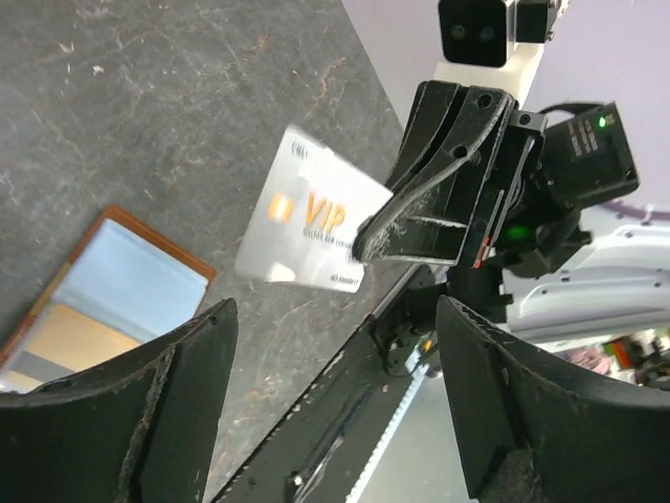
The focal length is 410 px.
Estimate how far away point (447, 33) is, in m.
0.243
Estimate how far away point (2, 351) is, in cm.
24.7
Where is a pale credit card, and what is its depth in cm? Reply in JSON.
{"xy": [315, 203], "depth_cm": 16.2}
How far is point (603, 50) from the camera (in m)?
0.595
